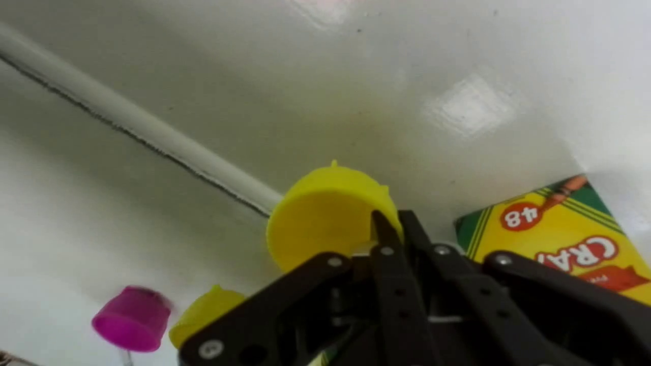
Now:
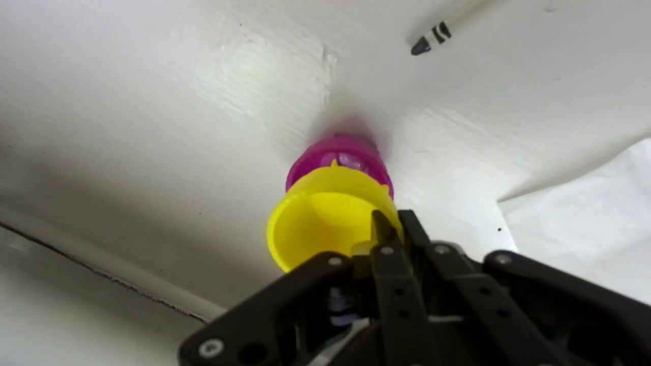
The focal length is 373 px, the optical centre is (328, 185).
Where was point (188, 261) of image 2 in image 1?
[169, 66]
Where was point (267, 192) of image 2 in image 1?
out of view
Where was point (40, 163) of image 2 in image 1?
out of view
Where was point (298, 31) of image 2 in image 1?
out of view
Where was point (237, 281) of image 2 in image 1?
[241, 107]
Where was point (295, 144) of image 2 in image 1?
out of view
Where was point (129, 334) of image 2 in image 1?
[81, 192]
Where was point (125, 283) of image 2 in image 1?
[74, 104]
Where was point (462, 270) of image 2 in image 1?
on the gripper
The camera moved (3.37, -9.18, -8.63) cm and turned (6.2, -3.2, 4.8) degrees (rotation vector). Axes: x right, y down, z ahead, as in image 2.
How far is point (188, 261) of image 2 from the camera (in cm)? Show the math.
Same point in image 1: (169, 66)
Lens distortion: small
With the camera's turn undone = (169, 66) rotated by (-6.2, 3.2, -4.8) degrees = (190, 123)
Shift in y = 123 - 261 = -138 px
Pixels from centre = 123 - 185 = -62 px
Depth = (focal length * move down - pixels from centre * move ahead) / shift = (373 * (-9.18) - (-62) * (-8.63)) / (-138) = (-3424.14 - 535.06) / (-138) = -3959.2 / (-138) = 28.7 cm
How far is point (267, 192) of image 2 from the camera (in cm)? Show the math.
Same point in image 1: out of view, so can't triangulate
Depth by eye ≈ 24.5 cm
